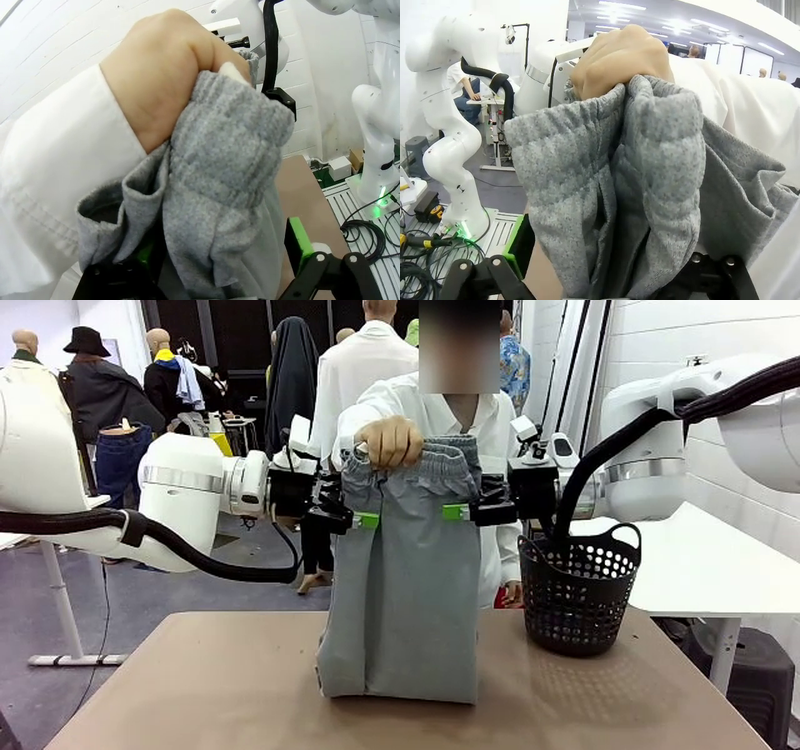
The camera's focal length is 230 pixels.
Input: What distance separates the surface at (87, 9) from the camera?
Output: 4.5 ft
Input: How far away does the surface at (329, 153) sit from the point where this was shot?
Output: 5.7 ft
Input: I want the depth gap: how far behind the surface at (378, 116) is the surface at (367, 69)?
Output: 2.9 ft
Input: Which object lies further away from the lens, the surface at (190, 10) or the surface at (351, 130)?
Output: the surface at (351, 130)
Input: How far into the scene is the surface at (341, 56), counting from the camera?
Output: 4.5 ft
